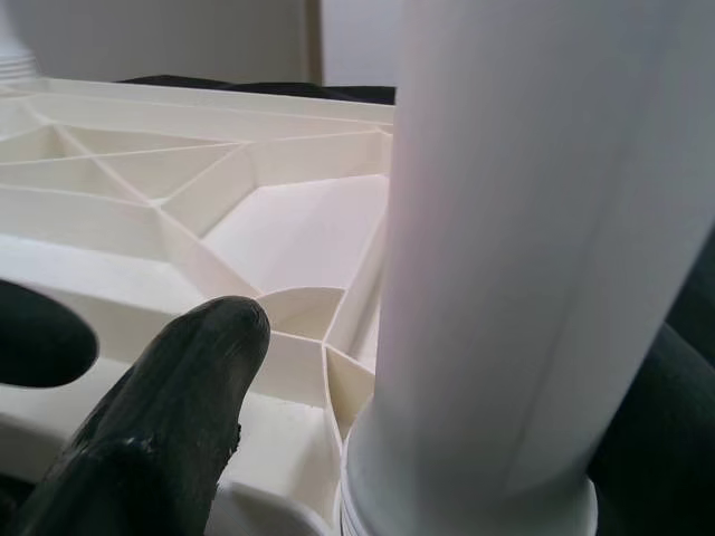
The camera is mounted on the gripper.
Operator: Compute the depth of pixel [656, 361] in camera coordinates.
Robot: Depth: 0.062 meters.
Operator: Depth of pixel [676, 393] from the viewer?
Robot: That's 0.060 meters.
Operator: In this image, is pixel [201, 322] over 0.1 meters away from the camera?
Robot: Nope
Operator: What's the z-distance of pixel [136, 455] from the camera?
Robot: Estimated at 0.055 meters.
